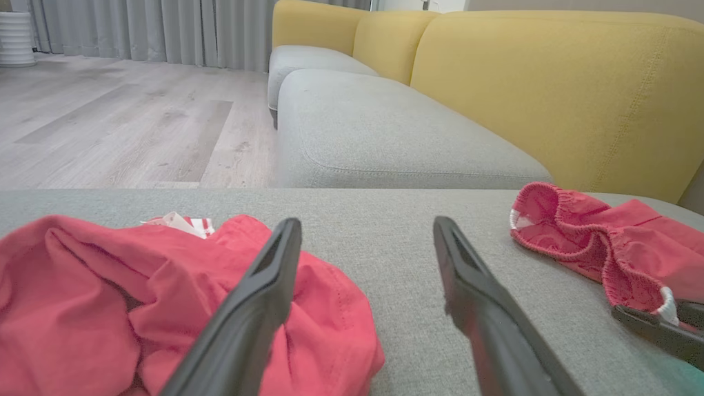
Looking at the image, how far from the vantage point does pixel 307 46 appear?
7.892 feet

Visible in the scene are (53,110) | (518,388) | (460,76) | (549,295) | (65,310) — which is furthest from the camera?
(53,110)

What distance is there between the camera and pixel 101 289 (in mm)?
136

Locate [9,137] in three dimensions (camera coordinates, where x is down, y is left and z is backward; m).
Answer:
(-0.234, 1.325, -1.299)

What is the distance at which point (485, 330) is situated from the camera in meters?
0.073

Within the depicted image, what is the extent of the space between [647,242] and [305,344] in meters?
0.283

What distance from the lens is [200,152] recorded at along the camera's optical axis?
1.395 metres

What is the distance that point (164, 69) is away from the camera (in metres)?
2.828

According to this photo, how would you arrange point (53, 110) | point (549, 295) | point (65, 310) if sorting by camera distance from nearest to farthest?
1. point (65, 310)
2. point (549, 295)
3. point (53, 110)

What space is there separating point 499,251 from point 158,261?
27.5 centimetres

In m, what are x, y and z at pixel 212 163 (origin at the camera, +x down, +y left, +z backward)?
(-0.130, 0.531, -1.312)

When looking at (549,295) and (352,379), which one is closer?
(352,379)

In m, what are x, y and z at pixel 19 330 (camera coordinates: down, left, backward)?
(0.047, 0.119, -0.119)

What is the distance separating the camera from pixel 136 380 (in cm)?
14.0

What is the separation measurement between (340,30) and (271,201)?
2.524m

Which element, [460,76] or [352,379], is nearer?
[352,379]

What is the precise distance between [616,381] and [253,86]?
2794 millimetres

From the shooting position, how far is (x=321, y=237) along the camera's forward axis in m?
0.300

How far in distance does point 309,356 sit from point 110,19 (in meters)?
3.749

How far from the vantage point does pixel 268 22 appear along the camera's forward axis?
3.176 metres

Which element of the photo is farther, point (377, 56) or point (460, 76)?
point (377, 56)

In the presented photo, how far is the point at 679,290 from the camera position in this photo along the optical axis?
23.7cm

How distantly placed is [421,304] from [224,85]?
269.4cm
